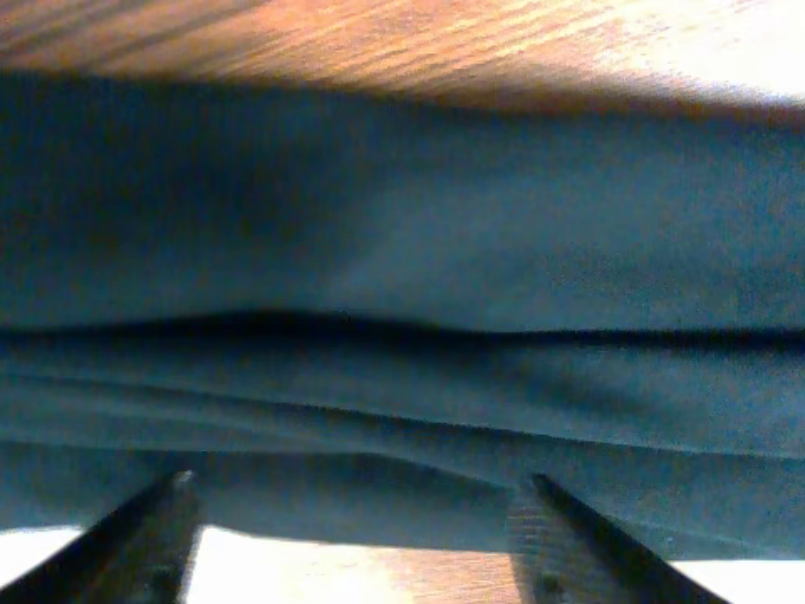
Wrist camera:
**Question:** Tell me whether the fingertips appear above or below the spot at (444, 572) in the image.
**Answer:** above

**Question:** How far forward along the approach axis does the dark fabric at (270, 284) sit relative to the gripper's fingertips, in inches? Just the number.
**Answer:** 2.2

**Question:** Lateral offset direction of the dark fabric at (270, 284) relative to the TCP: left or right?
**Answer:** left

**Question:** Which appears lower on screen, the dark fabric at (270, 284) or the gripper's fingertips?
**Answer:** the gripper's fingertips

